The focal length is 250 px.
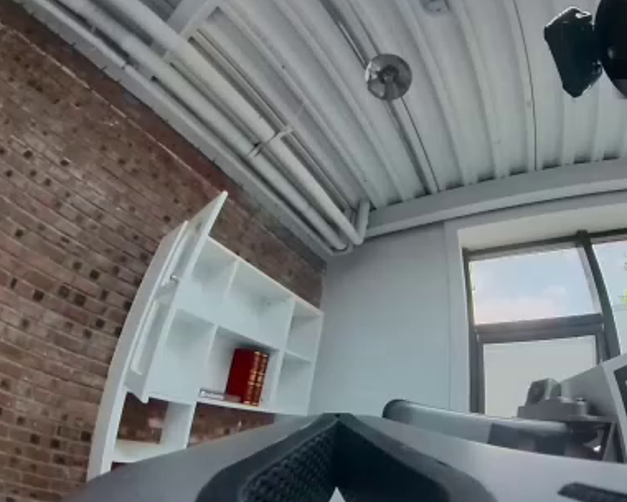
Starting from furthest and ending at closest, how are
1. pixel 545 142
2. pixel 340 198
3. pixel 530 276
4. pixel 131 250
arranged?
pixel 340 198 → pixel 530 276 → pixel 545 142 → pixel 131 250

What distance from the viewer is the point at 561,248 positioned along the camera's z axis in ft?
4.426

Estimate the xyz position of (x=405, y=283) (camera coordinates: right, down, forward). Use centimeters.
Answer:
(64.7, 21.8, 167.7)

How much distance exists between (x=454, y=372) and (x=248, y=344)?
115.1cm

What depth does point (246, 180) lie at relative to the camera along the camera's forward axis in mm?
1630

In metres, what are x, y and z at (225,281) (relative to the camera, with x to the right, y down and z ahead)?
(-0.402, 0.132, 1.102)

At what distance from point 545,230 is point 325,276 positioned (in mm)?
1782

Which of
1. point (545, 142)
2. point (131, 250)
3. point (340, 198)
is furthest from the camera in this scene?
point (340, 198)

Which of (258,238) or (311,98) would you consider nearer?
(311,98)

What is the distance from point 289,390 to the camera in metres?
1.330

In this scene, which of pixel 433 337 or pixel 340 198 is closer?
pixel 433 337

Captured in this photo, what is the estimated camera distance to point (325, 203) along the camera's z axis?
1595 millimetres

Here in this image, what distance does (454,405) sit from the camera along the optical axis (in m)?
1.061

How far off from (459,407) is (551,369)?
2.341ft

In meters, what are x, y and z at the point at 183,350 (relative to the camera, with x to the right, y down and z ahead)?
(-0.604, 0.441, 1.023)

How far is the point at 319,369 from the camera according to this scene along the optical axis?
168.3 centimetres

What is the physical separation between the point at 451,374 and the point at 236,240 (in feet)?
4.932

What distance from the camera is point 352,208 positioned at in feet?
7.043

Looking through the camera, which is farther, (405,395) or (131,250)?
(405,395)

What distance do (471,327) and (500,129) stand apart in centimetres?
130.2

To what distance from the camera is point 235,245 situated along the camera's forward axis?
1519 millimetres

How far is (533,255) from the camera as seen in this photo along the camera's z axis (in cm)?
149.4

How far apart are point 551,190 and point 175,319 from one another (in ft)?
7.494
